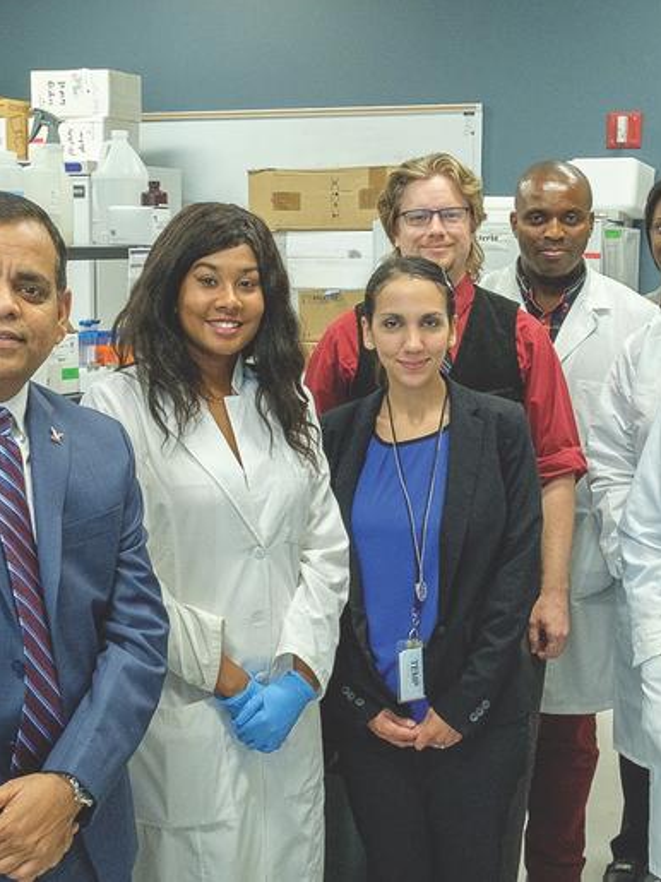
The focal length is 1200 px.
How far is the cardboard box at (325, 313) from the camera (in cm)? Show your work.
Edge pixels: (296, 297), (362, 297)
Real size ≈ 26.2 cm
Apparent size = 362 − 296 = 66 px
Distance from the camera = focal length × real size ÷ apparent size = 1200 × 26.2 ÷ 66 = 476.4 cm
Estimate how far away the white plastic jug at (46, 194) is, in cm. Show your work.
Edge pixels: (57, 144), (66, 243)
Real size ≈ 24.1 cm
Apparent size = √((66 − 57)² + (243 − 144)²) = 99 px
Distance from the camera = focal length × real size ÷ apparent size = 1200 × 24.1 ÷ 99 = 292.1 cm
